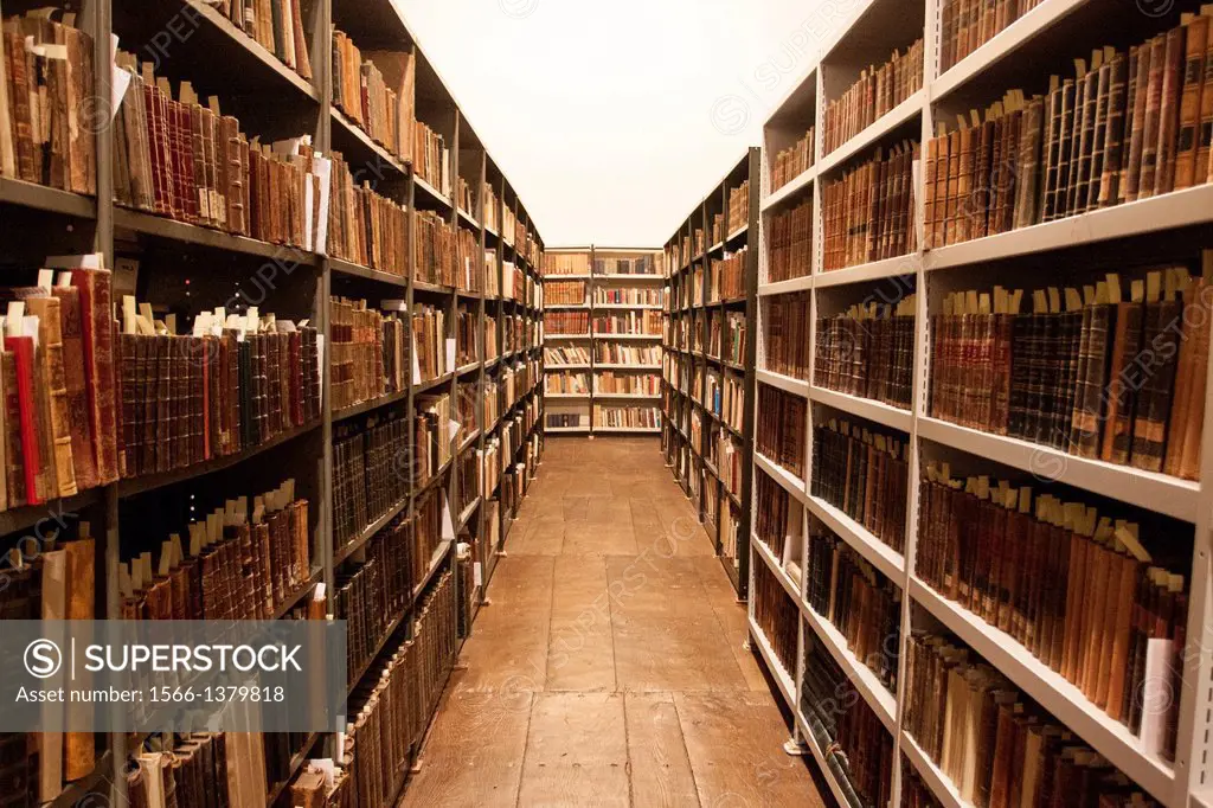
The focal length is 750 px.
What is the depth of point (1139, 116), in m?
1.10
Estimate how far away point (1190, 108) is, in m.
1.01
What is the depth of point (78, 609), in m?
0.95
